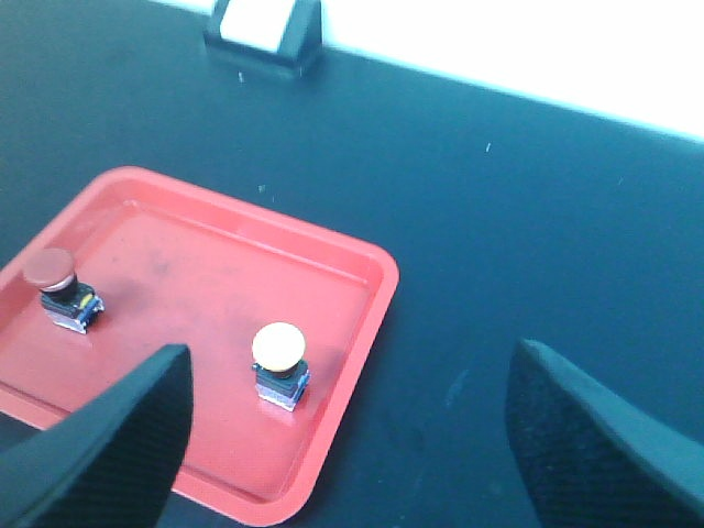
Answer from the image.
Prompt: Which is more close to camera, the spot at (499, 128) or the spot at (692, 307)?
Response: spot at (692, 307)

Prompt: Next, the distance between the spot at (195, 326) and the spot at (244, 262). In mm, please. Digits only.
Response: 83

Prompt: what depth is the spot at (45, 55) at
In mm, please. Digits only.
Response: 762

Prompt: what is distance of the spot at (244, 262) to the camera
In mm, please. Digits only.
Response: 543

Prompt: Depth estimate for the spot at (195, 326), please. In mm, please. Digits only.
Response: 494

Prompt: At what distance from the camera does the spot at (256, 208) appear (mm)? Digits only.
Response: 550

